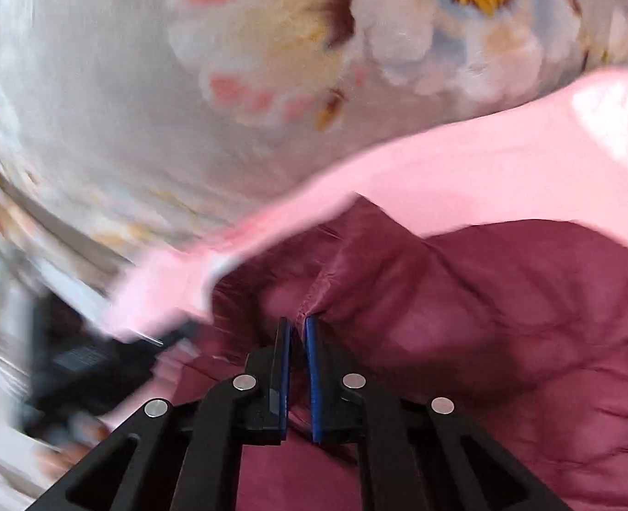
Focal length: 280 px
please estimate depth for the spot at x=444, y=286
[m] Number only. Answer: 0.150
Which is the closer of the two, the spot at x=400, y=354 or the spot at x=384, y=172? Answer: spot at x=400, y=354
Based on this photo, what's the distance between the spot at x=257, y=358 and the spot at x=139, y=246, in m? Number only. Answer: 0.605
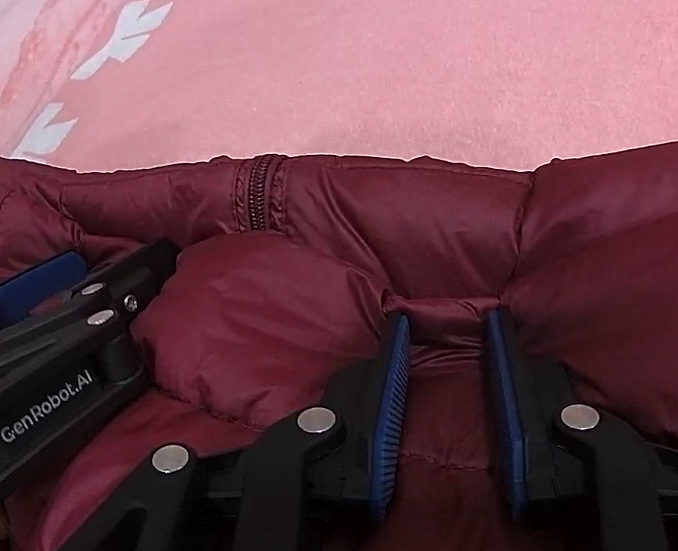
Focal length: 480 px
please estimate depth for the spot at x=145, y=46
[m] Number only. Answer: 0.363
Which is the closer of the two, the spot at x=220, y=192 or the spot at x=670, y=290? Answer: spot at x=670, y=290
Based on this photo, what's the distance between the spot at x=220, y=192 and the spot at x=218, y=357, in m? Number only. Answer: 0.056
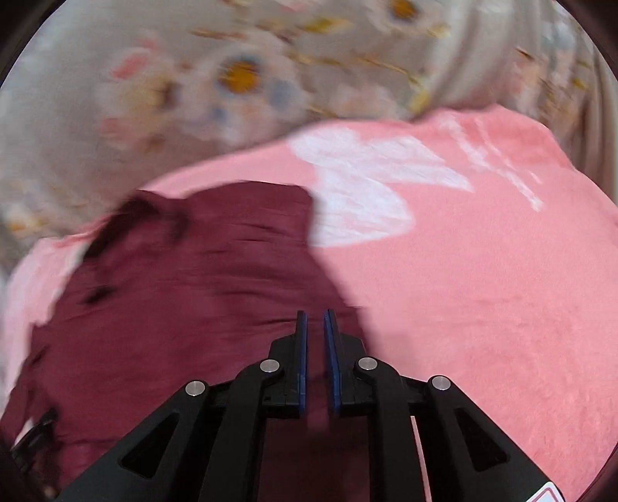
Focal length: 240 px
please estimate depth for the spot at x=322, y=66
[m] Number only. Answer: 0.297
Which is the closer of the two, the spot at x=471, y=294 or the spot at x=441, y=183? Answer: spot at x=471, y=294
Based on this photo, what's the distance between the spot at x=242, y=214 and the spot at x=156, y=239, in m? Number only. Answer: 0.098
